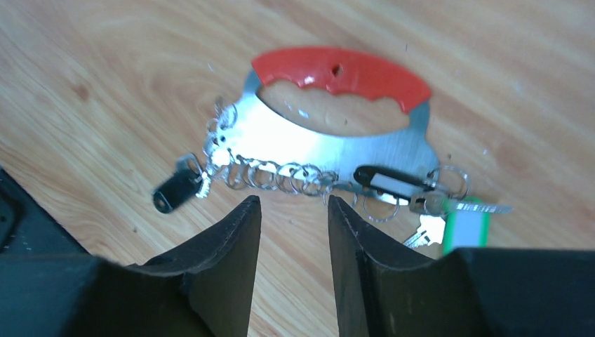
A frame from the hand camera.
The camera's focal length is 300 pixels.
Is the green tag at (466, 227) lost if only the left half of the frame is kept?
Yes
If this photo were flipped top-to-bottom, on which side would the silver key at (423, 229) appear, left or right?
Right
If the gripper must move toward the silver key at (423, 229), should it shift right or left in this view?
Right
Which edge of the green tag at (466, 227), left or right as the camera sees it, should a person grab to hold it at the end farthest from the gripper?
Right
